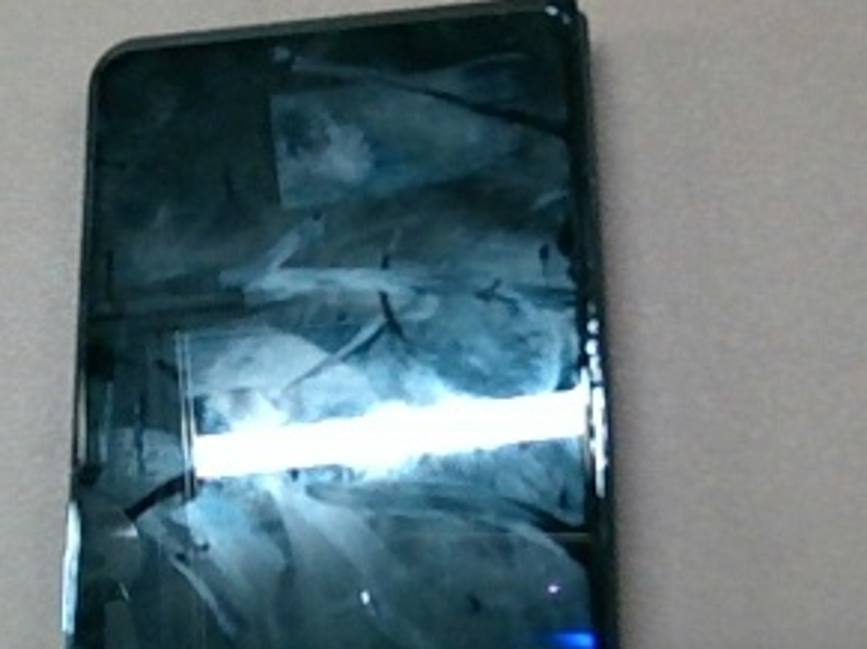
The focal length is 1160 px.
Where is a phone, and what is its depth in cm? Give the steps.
Location: (341, 564)
Edge pixels: (72, 503), (609, 503)
Size in pixels = 609 - 72 = 537 px
Real size ≈ 6.9 cm
Distance from the camera = focal length × real size / size in pixels = 1160 × 6.9 / 537 = 14.9 cm
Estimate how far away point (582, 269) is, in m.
0.15
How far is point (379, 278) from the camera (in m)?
0.15
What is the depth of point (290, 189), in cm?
15.5
